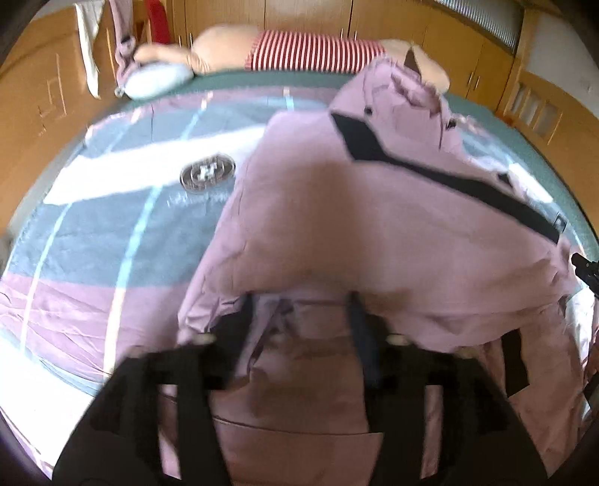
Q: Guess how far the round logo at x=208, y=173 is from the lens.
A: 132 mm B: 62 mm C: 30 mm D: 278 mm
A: D
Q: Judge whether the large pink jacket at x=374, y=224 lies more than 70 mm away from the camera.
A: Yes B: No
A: A
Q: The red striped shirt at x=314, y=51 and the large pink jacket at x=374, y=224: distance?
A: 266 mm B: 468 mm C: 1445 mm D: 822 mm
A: D
